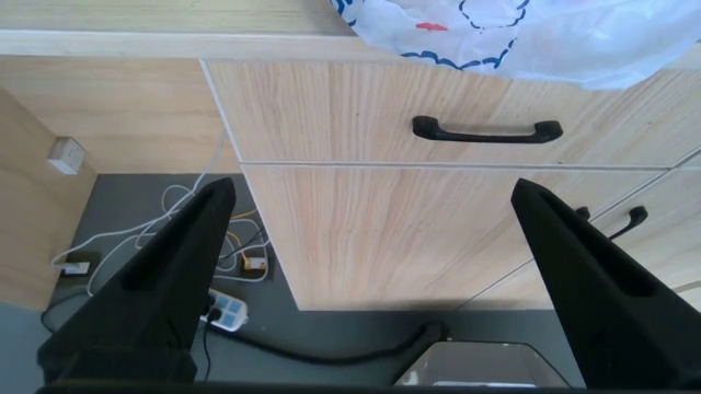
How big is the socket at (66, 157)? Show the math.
True span ≈ 9.3 cm
Edges: (60, 171), (74, 140)
Apparent span = sqrt((74 - 60)^2 + (171 - 140)^2) = 34 px
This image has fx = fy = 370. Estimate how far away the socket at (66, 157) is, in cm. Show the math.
Distance = focal length * true span / apparent span = 370 * 9.3 / 34 = 101.2 cm
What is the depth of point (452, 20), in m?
0.19
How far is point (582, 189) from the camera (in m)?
0.42
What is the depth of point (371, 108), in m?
0.30
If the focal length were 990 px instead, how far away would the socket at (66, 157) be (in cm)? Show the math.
Distance = focal length * true span / apparent span = 990 * 9.3 / 34 = 270.8 cm
